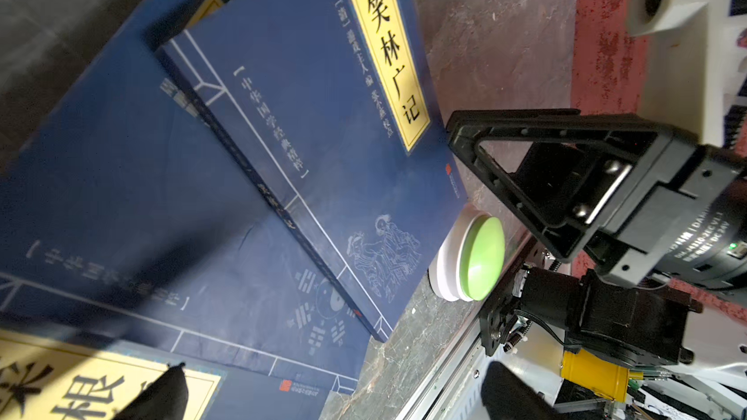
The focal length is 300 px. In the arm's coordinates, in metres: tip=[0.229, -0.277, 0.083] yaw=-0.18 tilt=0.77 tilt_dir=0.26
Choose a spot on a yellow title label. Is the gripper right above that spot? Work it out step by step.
Yellow title label: at (2, 386)
Spot straight below the gripper: (257, 314)
Gap right in the picture ≈ -0.078 m
Gap up in the picture ≈ 0.003 m
Picture right, in the arm's axes = (cos(yaw), sin(yaw)) = (cos(-0.18), sin(-0.18)) = (0.984, -0.179)
Picture up, in the arm's axes = (-sin(yaw), cos(yaw)) = (0.179, 0.984)
Move = gap right * picture right + gap up * picture up = -0.078 * (0.984, -0.179) + 0.003 * (0.179, 0.984) = (-0.076, 0.017) m
Target = tip + move = (0.229, -0.277) + (-0.076, 0.017) = (0.153, -0.260) m
Length of the move = sqrt((-0.076)^2 + 0.017^2) = 0.078 m
Lined up (within 0.02 m)? 0.078 >= 0.02, so no
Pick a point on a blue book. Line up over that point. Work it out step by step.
Blue book: at (301, 70)
Spot straight below the gripper: (257, 314)
Gap right in the picture ≈ 0.023 m
Gap up in the picture ≈ 0.099 m
Picture right, in the arm's axes = (cos(yaw), sin(yaw)) = (cos(-0.18), sin(-0.18)) = (0.984, -0.179)
Picture up, in the arm's axes = (-sin(yaw), cos(yaw)) = (0.179, 0.984)
Move = gap right * picture right + gap up * picture up = 0.023 * (0.984, -0.179) + 0.099 * (0.179, 0.984) = (0.040, 0.093) m
Target = tip + move = (0.229, -0.277) + (0.040, 0.093) = (0.269, -0.184) m
Length of the move = sqrt(0.040^2 + 0.093^2) = 0.101 m
Lined up already (within 0.02 m)? 0.101 >= 0.02, so no
